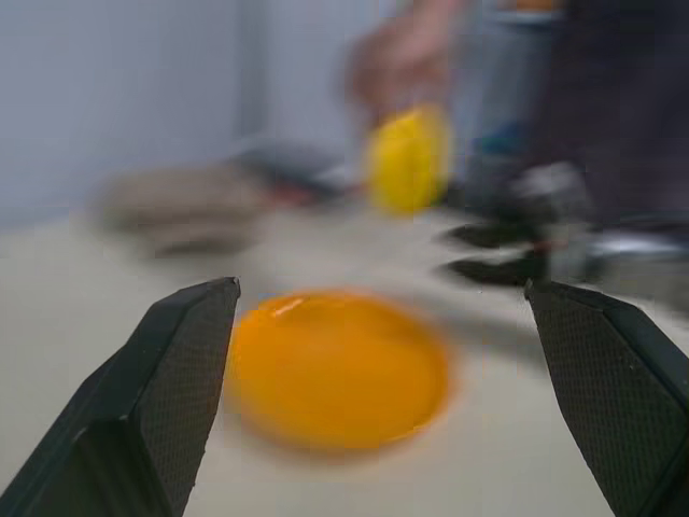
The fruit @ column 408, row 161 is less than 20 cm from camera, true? no
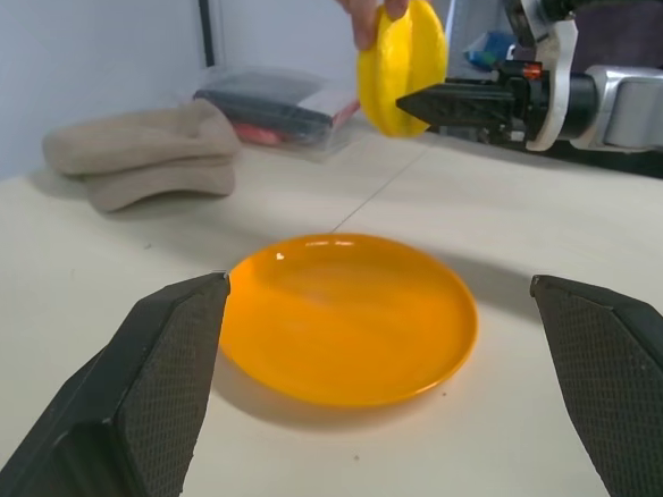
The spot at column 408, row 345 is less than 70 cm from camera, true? yes
